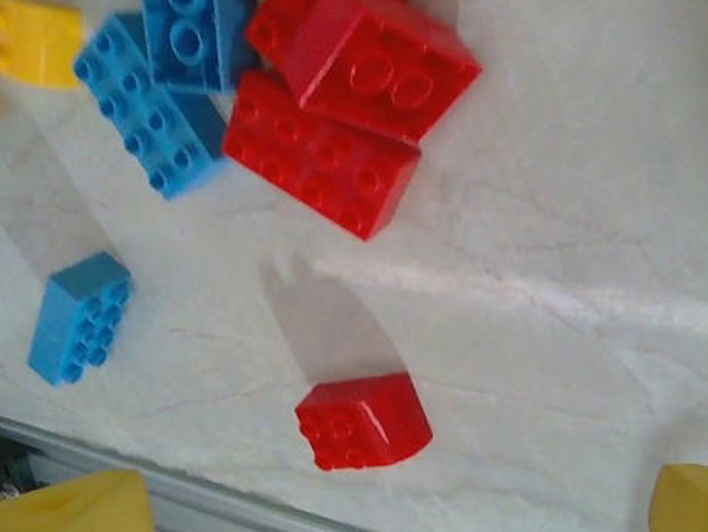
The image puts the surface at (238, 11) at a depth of 20 centimeters.
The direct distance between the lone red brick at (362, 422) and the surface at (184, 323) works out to 10 centimeters.
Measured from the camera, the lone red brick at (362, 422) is 24 centimeters away.
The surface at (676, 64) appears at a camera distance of 16 centimeters.
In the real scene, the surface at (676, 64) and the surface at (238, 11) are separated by 14 centimeters, point to point.
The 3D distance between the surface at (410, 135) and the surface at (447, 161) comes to 2 centimeters.
